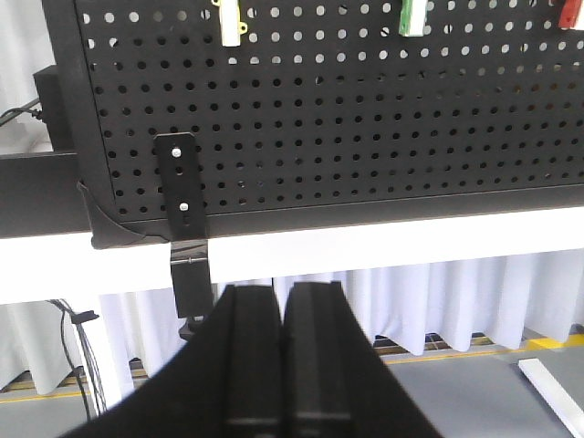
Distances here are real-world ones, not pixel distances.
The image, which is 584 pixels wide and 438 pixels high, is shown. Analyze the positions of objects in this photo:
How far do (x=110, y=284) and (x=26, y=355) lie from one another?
1106 millimetres

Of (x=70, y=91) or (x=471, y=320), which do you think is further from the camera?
(x=471, y=320)

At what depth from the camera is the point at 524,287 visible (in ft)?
4.015

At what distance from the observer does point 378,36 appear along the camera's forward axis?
0.329 m

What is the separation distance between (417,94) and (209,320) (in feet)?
1.005

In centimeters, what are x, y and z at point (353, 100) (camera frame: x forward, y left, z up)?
(34.7, -5.5, 7.6)

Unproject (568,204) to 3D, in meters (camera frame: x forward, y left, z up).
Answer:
(0.415, -0.262, -0.005)

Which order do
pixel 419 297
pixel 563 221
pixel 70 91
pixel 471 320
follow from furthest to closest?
pixel 471 320 > pixel 419 297 > pixel 563 221 > pixel 70 91

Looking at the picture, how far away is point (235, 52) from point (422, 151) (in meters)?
0.170

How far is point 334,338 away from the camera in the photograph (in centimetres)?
9.0

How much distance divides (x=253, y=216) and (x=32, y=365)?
1.179 metres

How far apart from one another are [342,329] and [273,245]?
28.7cm

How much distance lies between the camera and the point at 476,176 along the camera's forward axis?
0.388 m

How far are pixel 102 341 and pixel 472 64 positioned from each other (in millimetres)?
627

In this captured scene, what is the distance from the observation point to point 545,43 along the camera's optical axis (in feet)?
1.140

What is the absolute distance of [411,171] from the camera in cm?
38.1

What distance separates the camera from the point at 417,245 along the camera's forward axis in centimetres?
38.5

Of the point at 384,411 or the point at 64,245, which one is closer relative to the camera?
the point at 384,411

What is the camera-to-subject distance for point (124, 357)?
2.469 ft

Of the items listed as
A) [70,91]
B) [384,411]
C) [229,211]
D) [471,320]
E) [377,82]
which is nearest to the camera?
[384,411]

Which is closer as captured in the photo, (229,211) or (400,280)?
(229,211)

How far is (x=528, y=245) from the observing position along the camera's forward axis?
0.392m

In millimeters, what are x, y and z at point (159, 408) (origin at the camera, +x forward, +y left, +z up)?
(67, 18, -31)
